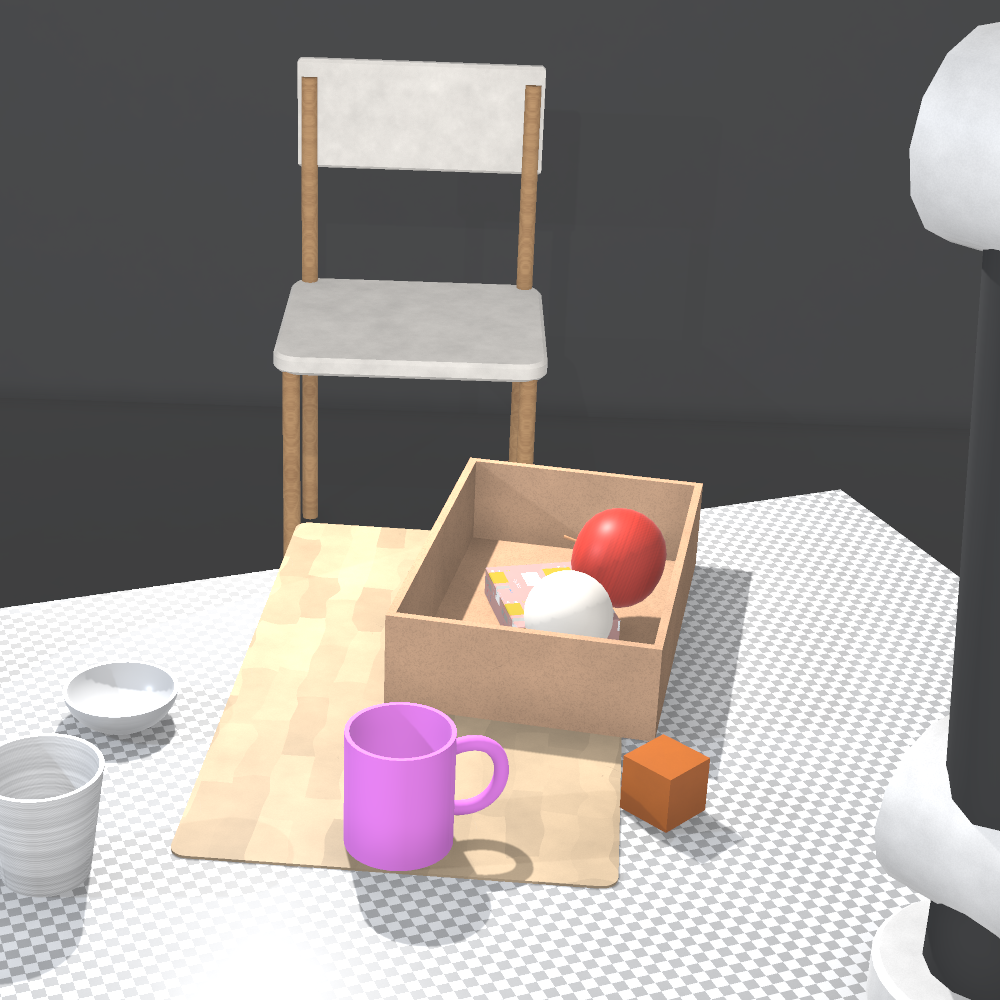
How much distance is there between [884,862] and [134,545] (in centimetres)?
253.0

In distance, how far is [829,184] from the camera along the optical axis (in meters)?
3.915

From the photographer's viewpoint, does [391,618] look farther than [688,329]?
No

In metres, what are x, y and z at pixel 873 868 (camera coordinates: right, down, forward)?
(0.243, 0.240, 1.256)

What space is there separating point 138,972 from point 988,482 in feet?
1.852

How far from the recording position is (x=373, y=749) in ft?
4.152

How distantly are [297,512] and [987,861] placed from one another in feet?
7.315

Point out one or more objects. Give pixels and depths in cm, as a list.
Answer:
- ball [569, 605]: 140.8 cm
- bowl [120, 696]: 140.6 cm

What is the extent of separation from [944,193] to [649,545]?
2.034ft

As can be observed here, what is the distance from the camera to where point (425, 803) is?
3.984 ft

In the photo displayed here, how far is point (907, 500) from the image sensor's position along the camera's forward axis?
3.781m

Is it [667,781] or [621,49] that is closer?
[667,781]

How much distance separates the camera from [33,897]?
1193 millimetres

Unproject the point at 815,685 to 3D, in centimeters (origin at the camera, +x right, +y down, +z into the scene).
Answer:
(24.1, 14.2, 147.3)

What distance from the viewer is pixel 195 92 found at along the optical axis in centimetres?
382.5

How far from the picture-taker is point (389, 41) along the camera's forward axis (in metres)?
3.788

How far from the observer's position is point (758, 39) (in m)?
3.794

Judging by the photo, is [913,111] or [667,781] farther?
[913,111]
